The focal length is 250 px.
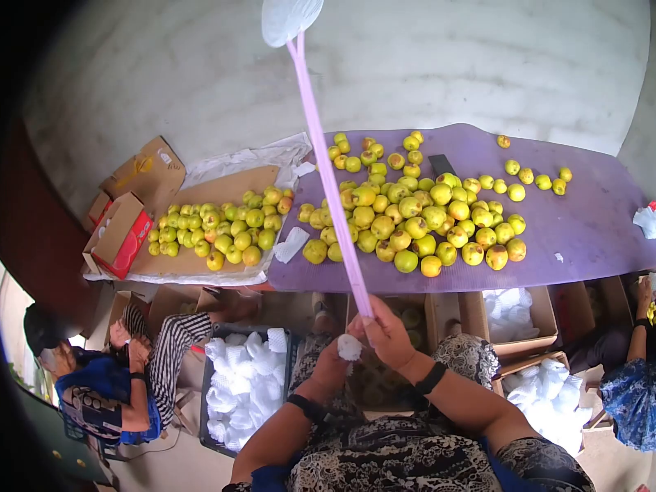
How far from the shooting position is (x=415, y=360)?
0.362m

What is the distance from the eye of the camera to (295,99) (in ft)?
3.232

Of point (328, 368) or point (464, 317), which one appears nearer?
point (328, 368)

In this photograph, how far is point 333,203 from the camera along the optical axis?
33.8 centimetres

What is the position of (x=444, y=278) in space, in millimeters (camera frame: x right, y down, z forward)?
(301, 84, 600)

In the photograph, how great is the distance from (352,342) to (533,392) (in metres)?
0.553

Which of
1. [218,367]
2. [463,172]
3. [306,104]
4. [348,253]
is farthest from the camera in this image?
[463,172]

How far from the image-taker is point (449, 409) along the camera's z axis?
0.320 metres

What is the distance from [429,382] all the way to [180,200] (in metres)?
1.385

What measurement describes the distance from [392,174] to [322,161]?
26.08 inches

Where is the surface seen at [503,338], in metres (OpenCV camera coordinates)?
(0.610, 0.334, 0.687)

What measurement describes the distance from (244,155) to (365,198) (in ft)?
2.735

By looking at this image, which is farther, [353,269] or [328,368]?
[328,368]

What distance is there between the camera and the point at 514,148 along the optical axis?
876 millimetres

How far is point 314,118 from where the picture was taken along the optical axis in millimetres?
300

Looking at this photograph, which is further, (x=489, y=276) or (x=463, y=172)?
(x=463, y=172)

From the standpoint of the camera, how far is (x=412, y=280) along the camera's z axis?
2.020 feet

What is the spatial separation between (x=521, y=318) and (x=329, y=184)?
0.865 meters

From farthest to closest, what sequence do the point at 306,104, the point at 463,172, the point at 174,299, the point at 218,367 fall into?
the point at 174,299, the point at 463,172, the point at 218,367, the point at 306,104

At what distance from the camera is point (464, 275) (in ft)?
1.933

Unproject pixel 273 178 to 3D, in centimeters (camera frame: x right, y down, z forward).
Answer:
(-25.8, -30.3, 110.5)

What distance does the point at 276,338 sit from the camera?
2.420 ft

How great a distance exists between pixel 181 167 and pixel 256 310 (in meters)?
1.063
